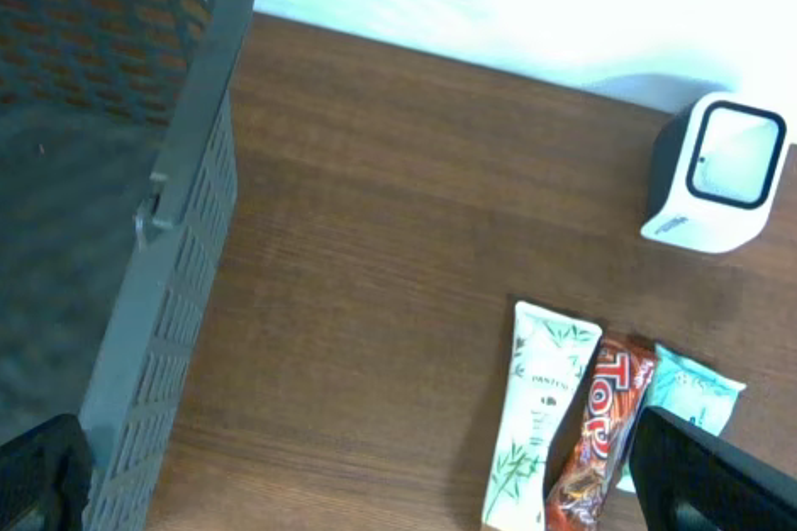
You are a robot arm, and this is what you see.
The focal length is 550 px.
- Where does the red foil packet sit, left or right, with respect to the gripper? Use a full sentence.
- Measured against the claw, the red foil packet lies right.
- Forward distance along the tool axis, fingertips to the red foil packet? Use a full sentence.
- In the pointing direction, the distance still to close between the jaws and the red foil packet is 0.312 meters.
